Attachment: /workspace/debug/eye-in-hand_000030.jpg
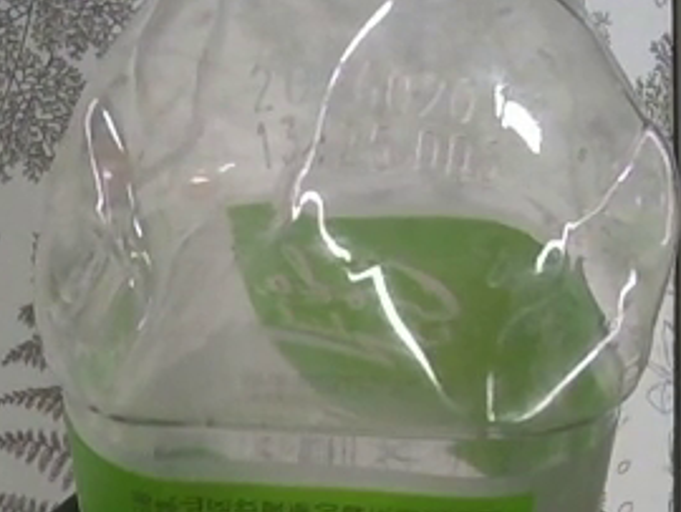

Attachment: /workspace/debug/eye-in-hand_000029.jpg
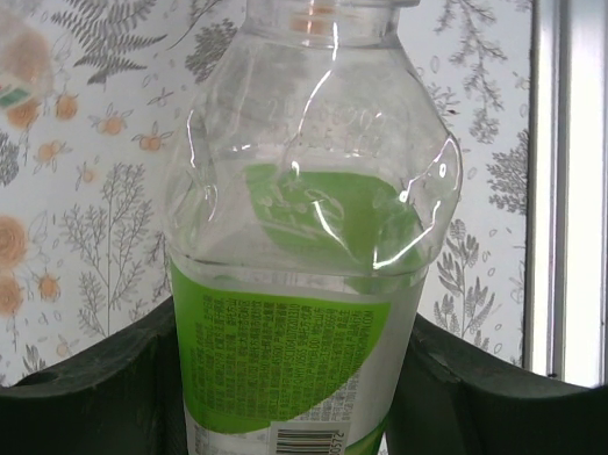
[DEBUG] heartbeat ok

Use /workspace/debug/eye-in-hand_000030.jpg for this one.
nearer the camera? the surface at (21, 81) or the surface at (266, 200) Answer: the surface at (266, 200)
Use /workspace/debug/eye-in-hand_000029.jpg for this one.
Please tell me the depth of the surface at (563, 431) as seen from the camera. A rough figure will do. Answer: about 48 millimetres
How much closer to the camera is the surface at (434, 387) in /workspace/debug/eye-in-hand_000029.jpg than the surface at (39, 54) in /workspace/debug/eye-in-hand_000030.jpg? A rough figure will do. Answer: 224 millimetres
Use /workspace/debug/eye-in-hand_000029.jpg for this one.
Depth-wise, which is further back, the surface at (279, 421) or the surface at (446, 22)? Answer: the surface at (446, 22)
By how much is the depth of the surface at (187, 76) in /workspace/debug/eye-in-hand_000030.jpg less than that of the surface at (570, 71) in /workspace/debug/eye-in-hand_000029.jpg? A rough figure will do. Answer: 211 millimetres
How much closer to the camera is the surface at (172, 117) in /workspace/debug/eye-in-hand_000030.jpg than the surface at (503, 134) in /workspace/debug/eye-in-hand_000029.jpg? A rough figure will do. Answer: 214 millimetres
